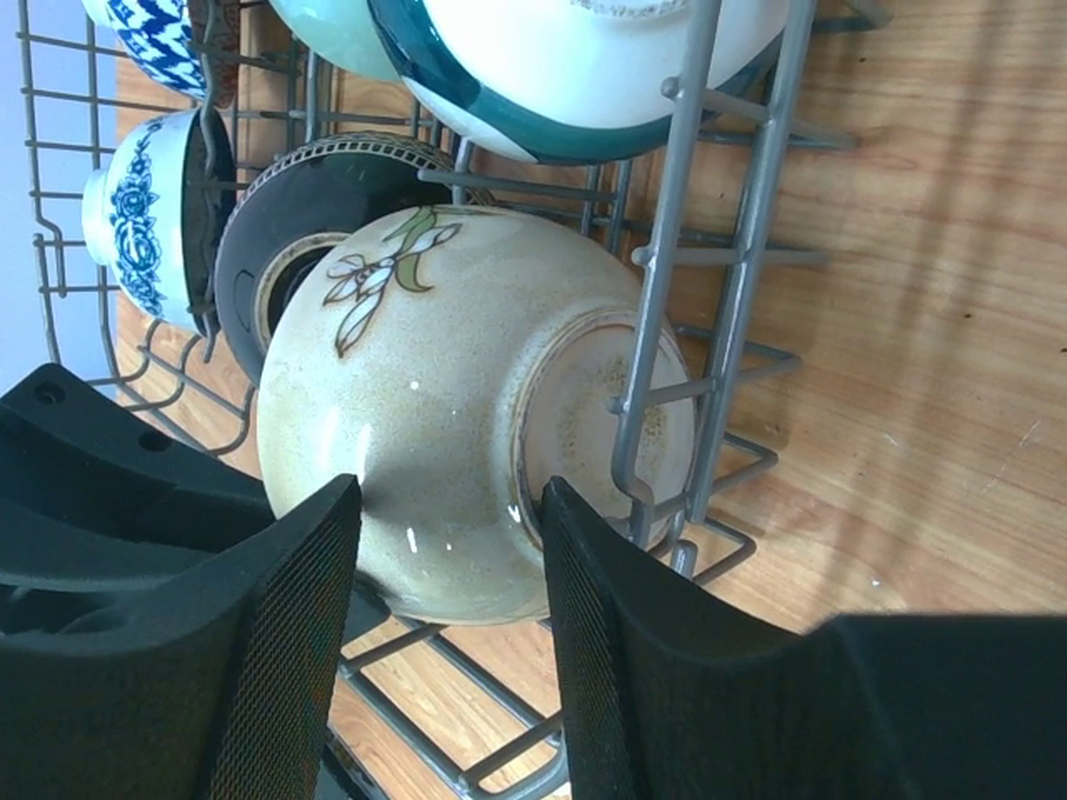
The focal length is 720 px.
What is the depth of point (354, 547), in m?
0.133
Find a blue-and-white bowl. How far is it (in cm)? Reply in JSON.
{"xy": [159, 209], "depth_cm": 32.1}
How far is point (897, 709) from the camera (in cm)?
3.1
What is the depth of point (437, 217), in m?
0.173
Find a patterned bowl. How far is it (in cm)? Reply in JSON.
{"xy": [340, 182], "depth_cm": 22.4}
